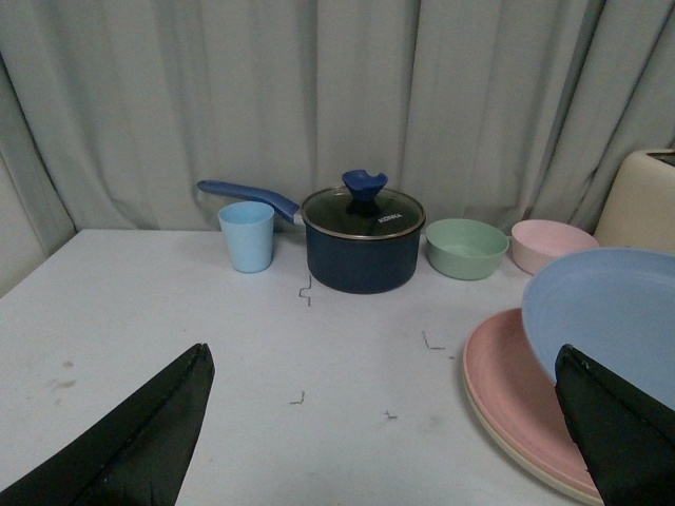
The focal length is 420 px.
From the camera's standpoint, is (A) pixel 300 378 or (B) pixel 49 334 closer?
(A) pixel 300 378

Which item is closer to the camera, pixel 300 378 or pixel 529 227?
pixel 300 378

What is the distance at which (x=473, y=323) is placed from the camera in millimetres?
516

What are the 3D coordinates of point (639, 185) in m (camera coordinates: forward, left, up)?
(0.570, -0.413, 0.101)

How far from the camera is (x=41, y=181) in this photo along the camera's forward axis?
2.039 ft

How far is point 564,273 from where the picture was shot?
15.75 inches

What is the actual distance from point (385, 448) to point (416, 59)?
45.0 cm

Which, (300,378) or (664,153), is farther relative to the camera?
(664,153)

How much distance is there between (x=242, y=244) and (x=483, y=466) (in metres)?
0.389

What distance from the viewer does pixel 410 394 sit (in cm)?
41.6

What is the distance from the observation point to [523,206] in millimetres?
654

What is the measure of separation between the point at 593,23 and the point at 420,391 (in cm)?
50.4

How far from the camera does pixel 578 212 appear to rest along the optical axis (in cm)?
66.7

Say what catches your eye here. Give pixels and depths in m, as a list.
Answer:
- pink plate (507, 368): 0.432 m
- blue plate (612, 317): 0.373 m

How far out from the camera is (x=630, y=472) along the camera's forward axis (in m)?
0.078

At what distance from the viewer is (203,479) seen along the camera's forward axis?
0.339m

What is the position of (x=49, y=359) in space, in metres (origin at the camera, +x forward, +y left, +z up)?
(0.455, 0.314, -0.110)

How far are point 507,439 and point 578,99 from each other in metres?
0.468
